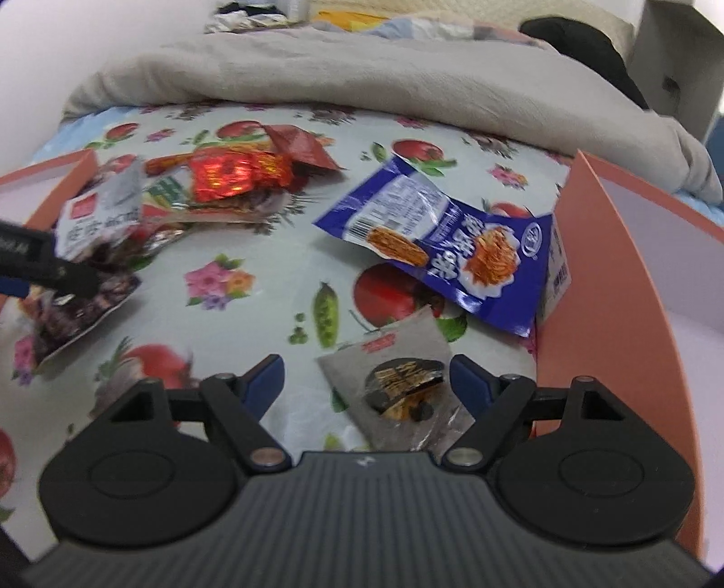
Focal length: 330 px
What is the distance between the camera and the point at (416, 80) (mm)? about 458 mm
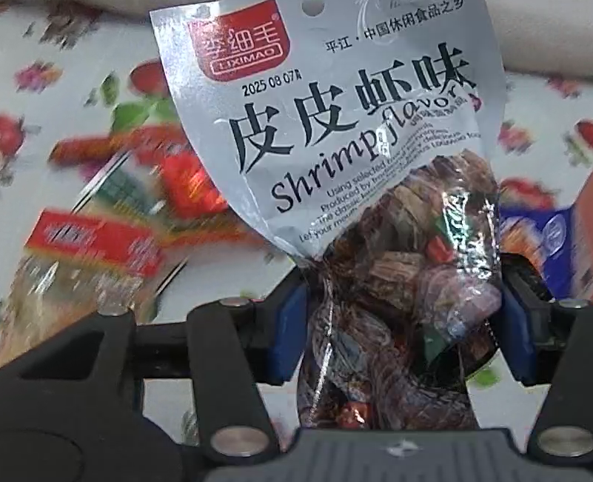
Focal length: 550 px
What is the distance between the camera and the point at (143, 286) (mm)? about 382 mm
